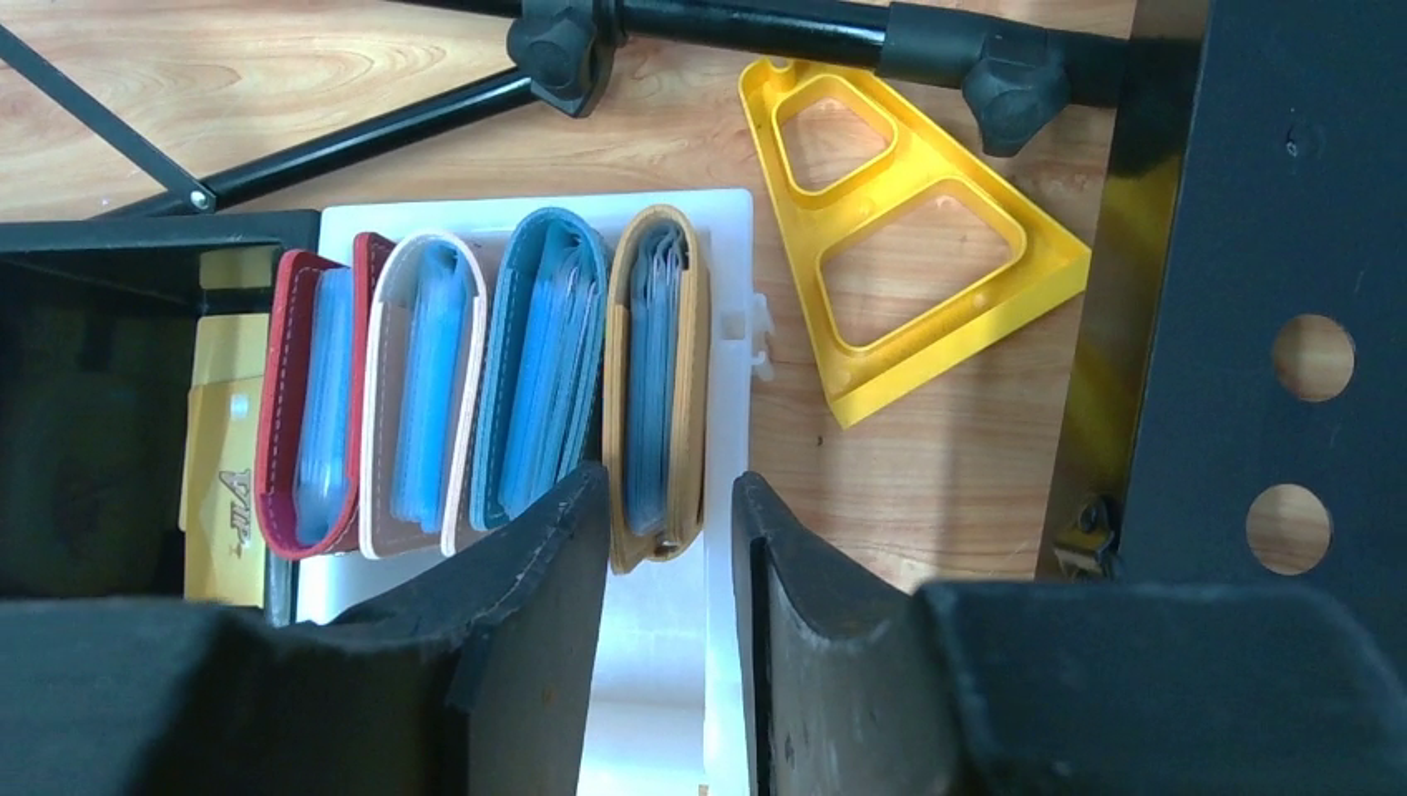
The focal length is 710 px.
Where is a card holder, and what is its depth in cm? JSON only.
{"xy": [661, 299], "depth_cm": 15.4}
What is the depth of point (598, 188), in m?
0.268
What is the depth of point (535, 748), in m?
0.086
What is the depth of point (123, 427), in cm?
25.5
